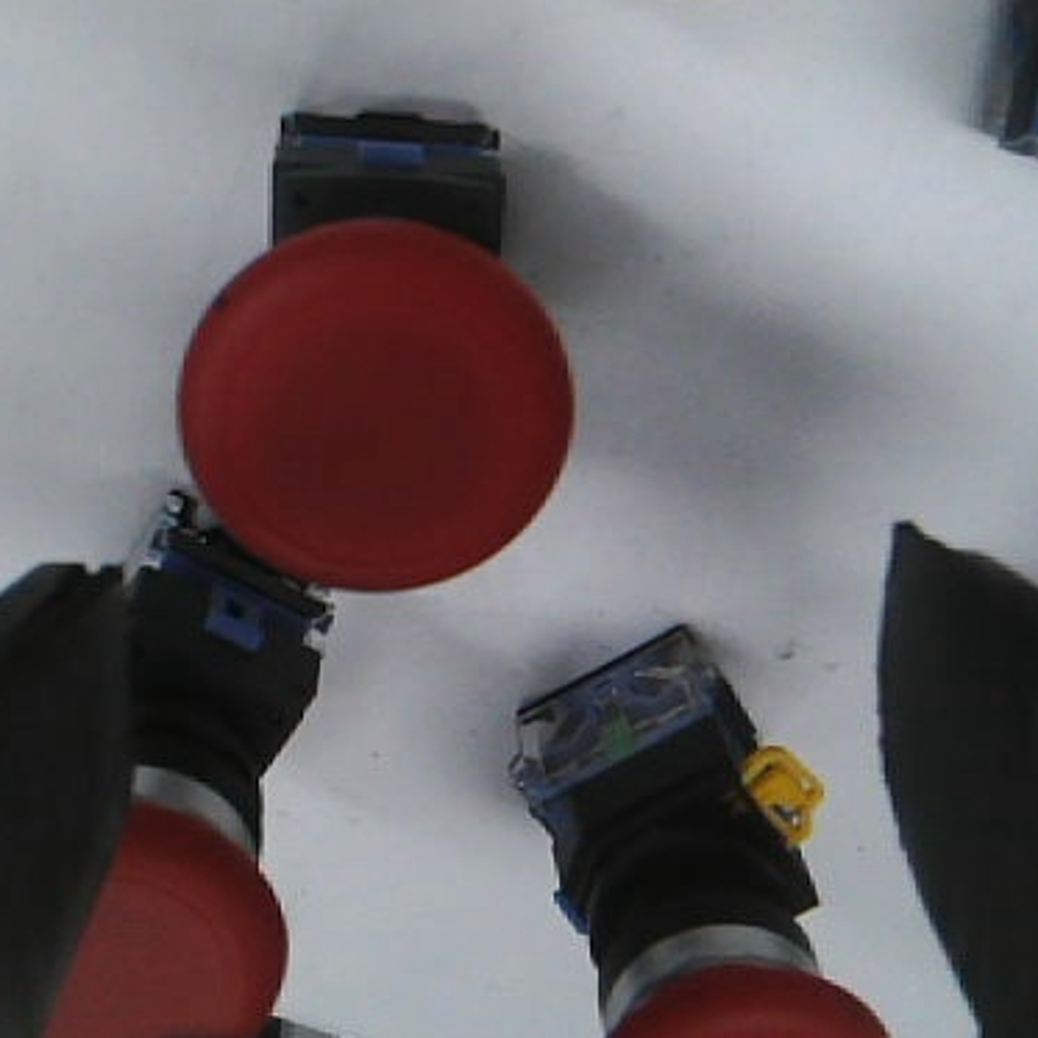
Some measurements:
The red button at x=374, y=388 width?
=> 3.8 cm
